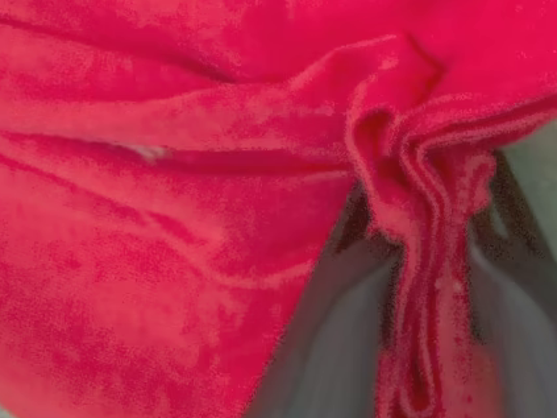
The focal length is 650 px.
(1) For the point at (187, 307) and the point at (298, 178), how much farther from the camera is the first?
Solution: The point at (187, 307) sits deeper in the scene than the point at (298, 178), by 20 millimetres.
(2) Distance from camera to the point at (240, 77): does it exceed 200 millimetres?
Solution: No
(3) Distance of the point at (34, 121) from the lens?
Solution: Along the camera's viewing axis, the point at (34, 121) is 115 millimetres out.
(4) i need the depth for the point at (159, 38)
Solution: The camera is separated from the point at (159, 38) by 104 millimetres.
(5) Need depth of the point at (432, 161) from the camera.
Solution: The range from the camera to the point at (432, 161) is 86 millimetres.
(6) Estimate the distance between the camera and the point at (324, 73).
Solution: The z-distance from the camera to the point at (324, 73) is 91 millimetres.
